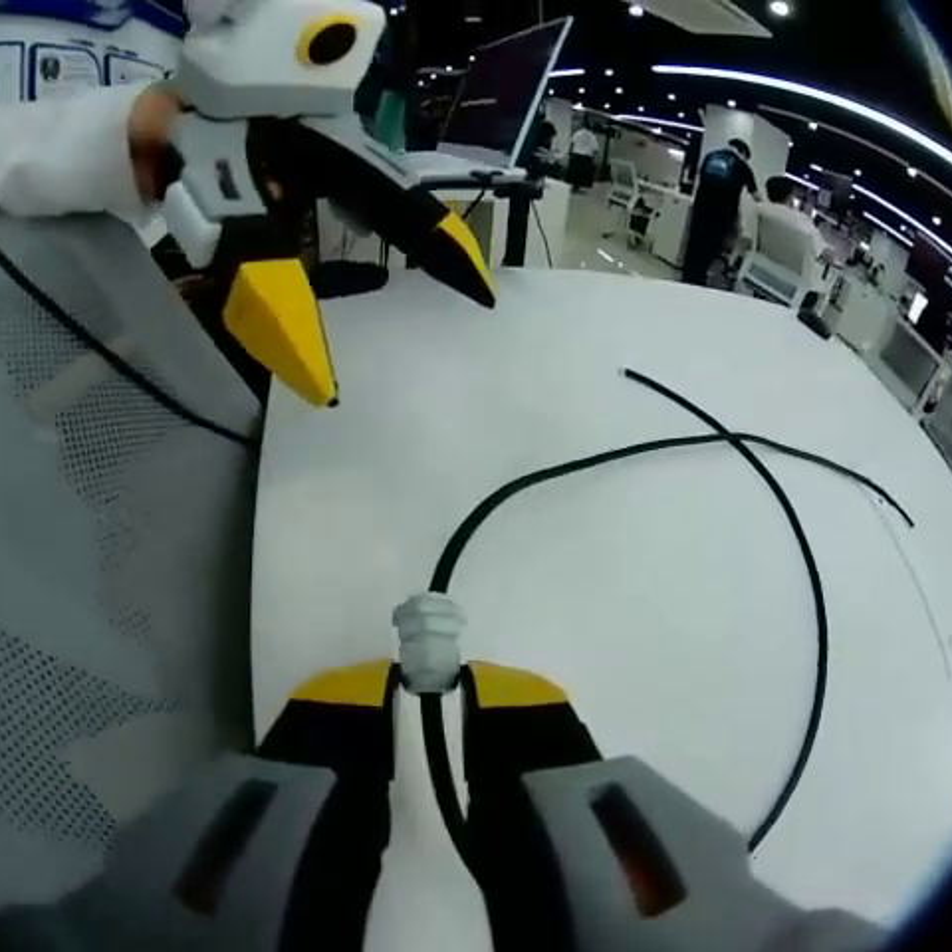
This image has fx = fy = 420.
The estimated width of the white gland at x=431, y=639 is 2 cm.
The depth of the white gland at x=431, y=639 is 12 cm.
